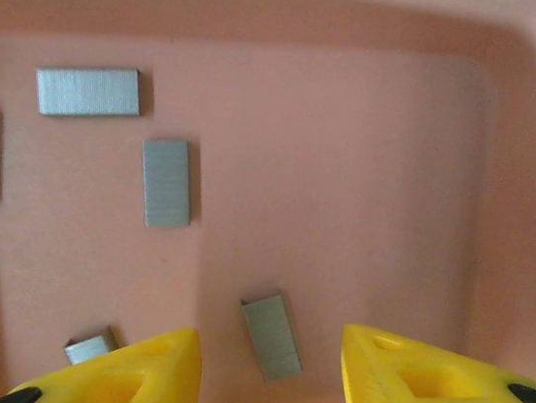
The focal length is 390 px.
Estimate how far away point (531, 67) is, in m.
0.110
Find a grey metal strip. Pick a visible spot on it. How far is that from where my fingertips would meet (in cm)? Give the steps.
Where the fingertips would meet: pixel (269, 345), depth ~ 9.3 cm
Grey metal strip: pixel (70, 91), depth ~ 10.3 cm
Forward = object depth - fingertip depth = 10.3 - 9.3 = 1.0 cm
Right of the fingertips ~ -5.3 cm
Down from the fingertips ~ -6.4 cm
Distance = sqrt(forward**2 + right**2 + down**2) = sqrt(1.0**2 + (-5.3)**2 + (-6.4)**2) = 8.4 cm
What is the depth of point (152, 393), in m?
0.062
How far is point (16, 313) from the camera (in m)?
0.111
